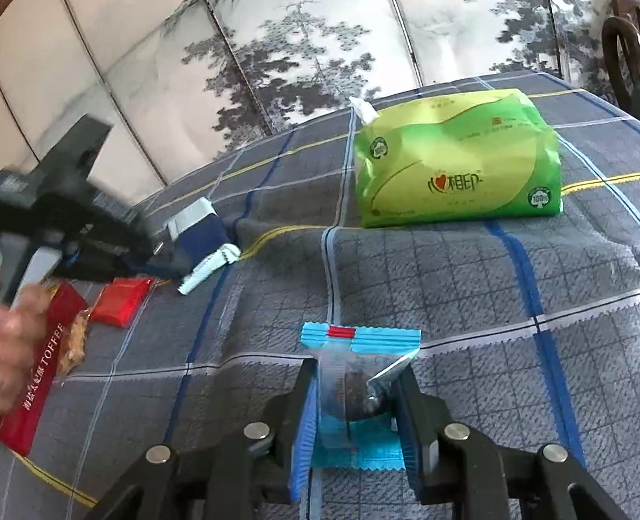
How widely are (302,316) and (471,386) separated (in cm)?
10.0

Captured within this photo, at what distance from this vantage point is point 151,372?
8.17 inches

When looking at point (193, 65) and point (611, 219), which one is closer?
point (611, 219)

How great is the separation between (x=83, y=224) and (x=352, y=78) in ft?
3.006

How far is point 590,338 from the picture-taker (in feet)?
0.337

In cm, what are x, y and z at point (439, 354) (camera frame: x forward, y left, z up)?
(13.4, -5.3, -4.2)

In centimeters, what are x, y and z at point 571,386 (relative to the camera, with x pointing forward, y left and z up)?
(9.6, -10.0, -5.0)

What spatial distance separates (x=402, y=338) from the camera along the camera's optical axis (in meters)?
0.111

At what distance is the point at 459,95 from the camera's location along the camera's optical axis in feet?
0.593

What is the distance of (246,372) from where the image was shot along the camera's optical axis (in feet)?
0.539

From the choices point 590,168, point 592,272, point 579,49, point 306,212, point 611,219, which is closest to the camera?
point 592,272

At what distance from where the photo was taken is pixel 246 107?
0.926 metres

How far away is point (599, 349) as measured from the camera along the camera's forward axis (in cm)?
9.8

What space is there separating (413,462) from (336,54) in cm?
100.2

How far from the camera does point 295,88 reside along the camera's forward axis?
89.1 cm

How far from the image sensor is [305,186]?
1.049 feet

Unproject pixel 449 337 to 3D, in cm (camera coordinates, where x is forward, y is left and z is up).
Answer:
(13.8, -5.8, -3.5)

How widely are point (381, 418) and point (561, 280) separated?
10.5cm

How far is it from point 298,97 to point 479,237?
905 millimetres

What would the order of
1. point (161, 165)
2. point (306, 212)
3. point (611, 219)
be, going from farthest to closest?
point (161, 165) → point (306, 212) → point (611, 219)

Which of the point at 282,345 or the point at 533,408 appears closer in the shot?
the point at 533,408

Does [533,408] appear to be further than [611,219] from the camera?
No

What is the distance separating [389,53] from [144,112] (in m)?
0.823
